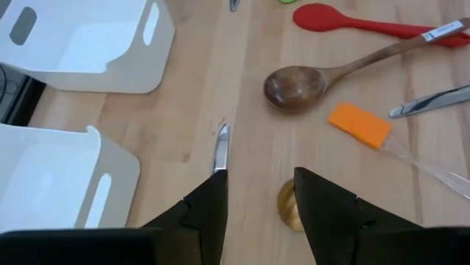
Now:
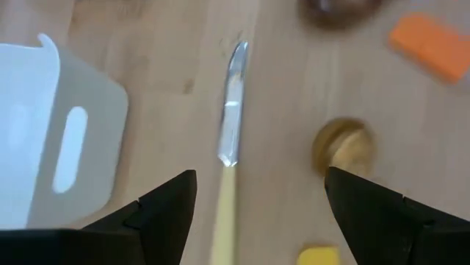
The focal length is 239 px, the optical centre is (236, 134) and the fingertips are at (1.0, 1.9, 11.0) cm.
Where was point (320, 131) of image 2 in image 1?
[282, 188]
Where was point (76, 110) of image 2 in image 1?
[105, 176]
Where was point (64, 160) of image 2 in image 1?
[93, 211]
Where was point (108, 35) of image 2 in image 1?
[128, 120]
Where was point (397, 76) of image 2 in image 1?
[337, 147]
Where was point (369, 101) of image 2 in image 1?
[319, 164]
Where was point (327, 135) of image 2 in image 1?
[287, 190]
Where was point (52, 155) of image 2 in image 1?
[87, 207]
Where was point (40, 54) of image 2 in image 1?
[82, 137]
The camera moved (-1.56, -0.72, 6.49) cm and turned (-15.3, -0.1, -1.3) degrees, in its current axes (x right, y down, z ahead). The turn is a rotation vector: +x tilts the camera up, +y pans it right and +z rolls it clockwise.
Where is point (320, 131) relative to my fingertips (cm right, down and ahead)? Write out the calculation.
In image 1: (282, 188)
Lens distortion: small
With the camera's turn undone = (282, 188) rotated by (15.3, 0.1, 1.3) degrees = (281, 124)
Disparity in x = 281 − 320 = -39 px
Pixels from centre = 281 − 236 = 45 px
Depth = (focal length × move right − pixels from centre × move ahead) / disparity = (239 × (-1.56) − 45 × 6.49) / (-39) = (-372.84 − 292.05) / (-39) = -664.89 / (-39) = 17.0 cm
Right of the camera = (x − centre x) × depth / focal length = (320 − 236) × 17.0 / 239 = 6.0 cm
Down from the camera = (y − centre y) × depth / focal length = (131 − 134) × 17.0 / 239 = -0.2 cm
Offset = (right, down, depth) − fingertips = (6.0, -0.2, 17.0) − (1.0, 1.9, 11.0) = (5.0, -2.1, 6.0) cm
Between the fingers? no
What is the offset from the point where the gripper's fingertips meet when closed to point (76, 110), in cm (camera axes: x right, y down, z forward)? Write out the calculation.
In image 1: (105, 176)
Lens distortion: small
With the camera's turn undone = (105, 176) rotated by (15.3, 0.1, 1.3) degrees = (107, 109)
Disparity in x = 107 − 76 = 31 px
Pixels from centre = 107 − 236 = -129 px
Depth = (focal length × move right − pixels from centre × move ahead) / disparity = (239 × (-1.56) − (-129) × 6.49) / 31 = (-372.84 − (-837.21)) / 31 = 464.37 / 31 = 15.0 cm
Right of the camera ≈ -10.3 cm
Down from the camera ≈ -1.6 cm
Offset = (right, down, depth) − fingertips = (-10.3, -1.6, 15.0) − (1.0, 1.9, 11.0) = (-11.3, -3.5, 4.0) cm
Between the fingers? no
